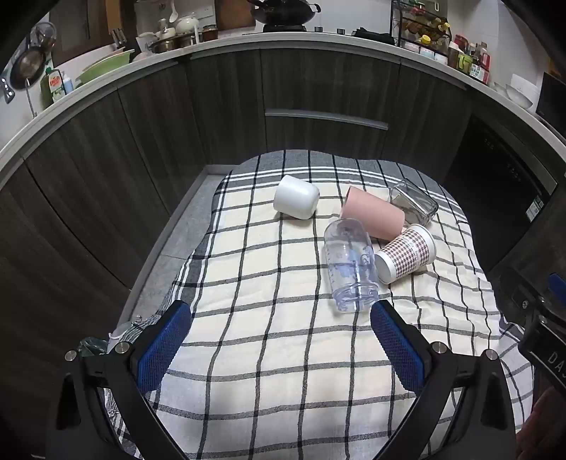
Query: Judging by the image, how wide do you think the white cup at (297, 197) is in mm?
Result: 71
Query: Of the houndstooth paper cup at (413, 249) and the white cup at (297, 197), which is a longer way from the camera?
Result: white cup
Query: What's the camera's distance to the pink cup at (380, 218) in mm?
Result: 320
